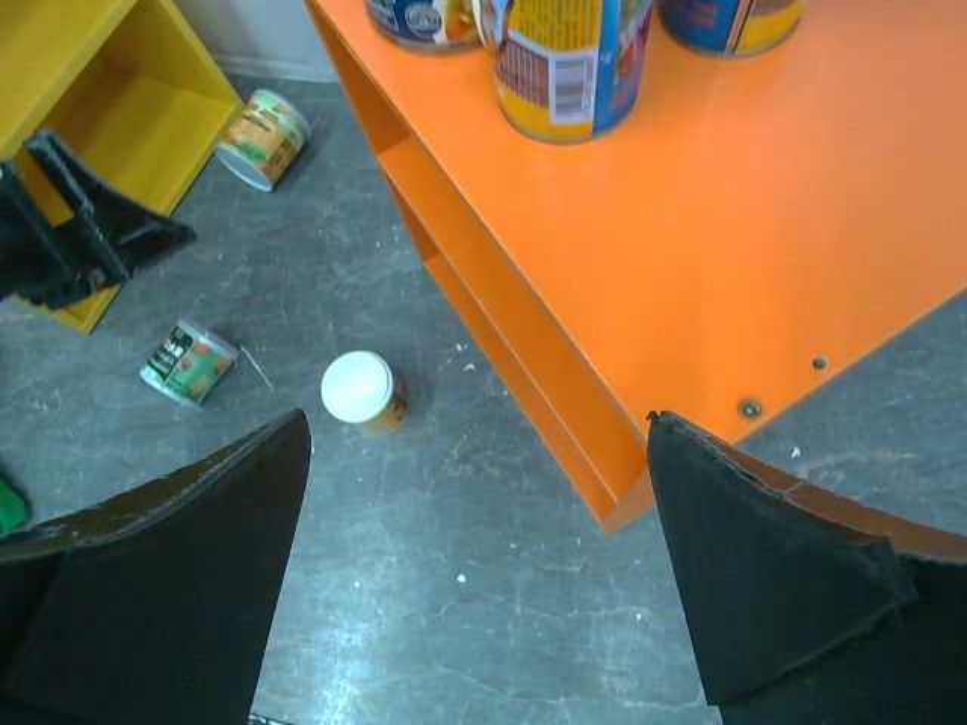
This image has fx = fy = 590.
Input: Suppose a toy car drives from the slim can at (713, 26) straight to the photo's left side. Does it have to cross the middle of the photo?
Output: yes
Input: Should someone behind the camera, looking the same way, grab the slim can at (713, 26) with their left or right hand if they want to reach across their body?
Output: left
